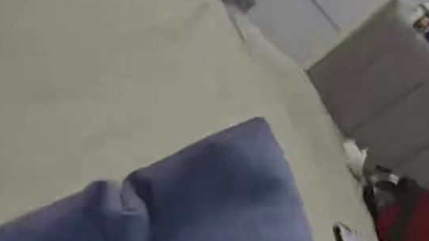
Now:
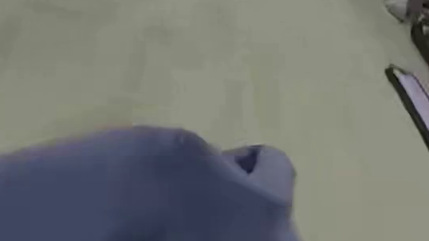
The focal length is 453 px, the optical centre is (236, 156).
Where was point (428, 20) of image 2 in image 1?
[378, 183]
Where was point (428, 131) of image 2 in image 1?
out of view
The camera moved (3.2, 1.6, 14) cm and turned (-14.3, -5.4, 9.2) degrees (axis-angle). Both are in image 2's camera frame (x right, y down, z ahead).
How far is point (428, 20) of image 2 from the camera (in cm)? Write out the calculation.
Same point in image 1: (378, 183)
Lens distortion: too large to triangulate
Depth by eye ≈ 75.1 cm
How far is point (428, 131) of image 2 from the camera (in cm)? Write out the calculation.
Same point in image 1: out of view, so can't triangulate
Depth by eye ≈ 49.2 cm
